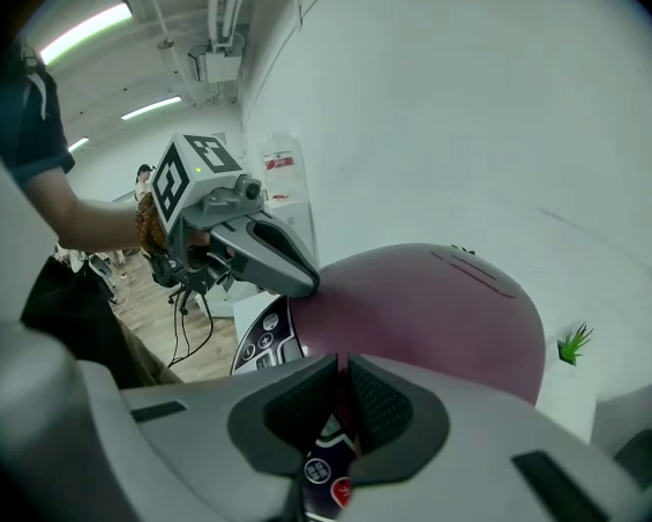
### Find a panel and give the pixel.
(260, 341)

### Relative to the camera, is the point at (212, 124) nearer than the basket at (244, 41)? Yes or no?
I don't see the basket anywhere in the frame.

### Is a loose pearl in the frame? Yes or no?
no

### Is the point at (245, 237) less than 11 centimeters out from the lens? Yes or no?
no

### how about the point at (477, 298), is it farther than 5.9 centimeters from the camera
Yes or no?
yes

